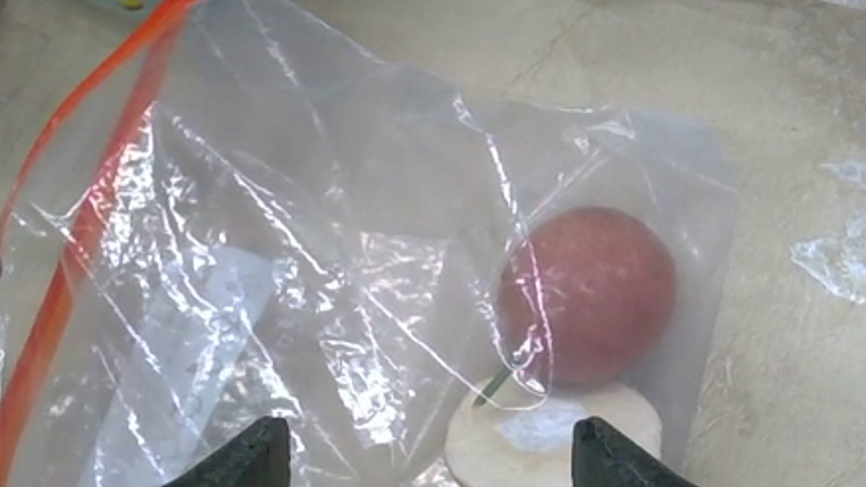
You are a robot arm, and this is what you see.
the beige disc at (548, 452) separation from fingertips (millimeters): 114
